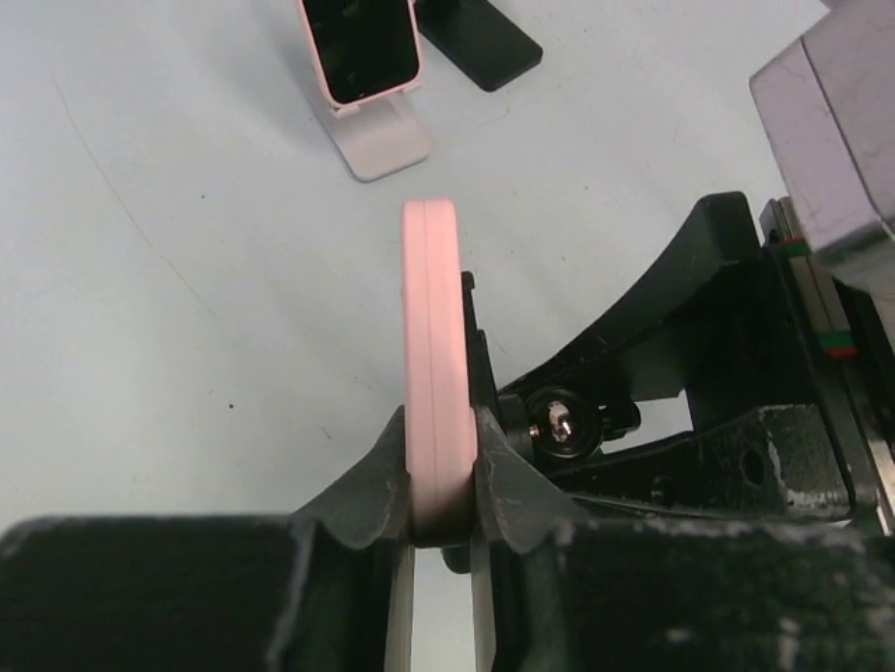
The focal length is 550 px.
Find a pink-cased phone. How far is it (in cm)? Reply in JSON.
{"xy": [439, 419], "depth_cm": 10.7}
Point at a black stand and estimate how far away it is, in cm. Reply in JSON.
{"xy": [483, 42], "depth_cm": 47.8}
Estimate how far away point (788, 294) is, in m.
0.119
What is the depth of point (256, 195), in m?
0.409
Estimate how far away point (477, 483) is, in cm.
9.2
